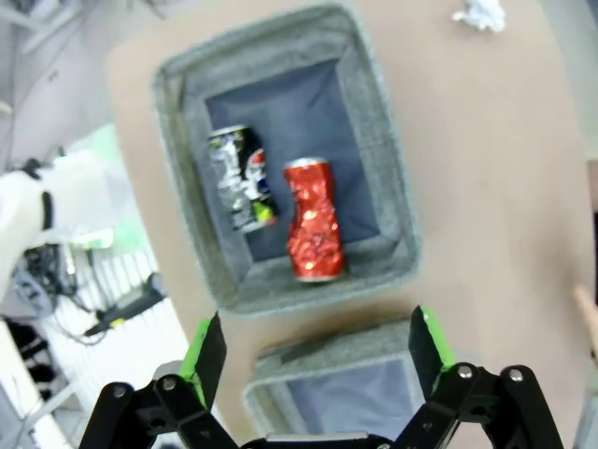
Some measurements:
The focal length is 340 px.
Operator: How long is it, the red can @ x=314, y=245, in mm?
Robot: 125 mm.
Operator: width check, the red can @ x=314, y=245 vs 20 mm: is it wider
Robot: Yep.
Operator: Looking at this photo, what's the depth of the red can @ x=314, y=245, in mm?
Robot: 352 mm.
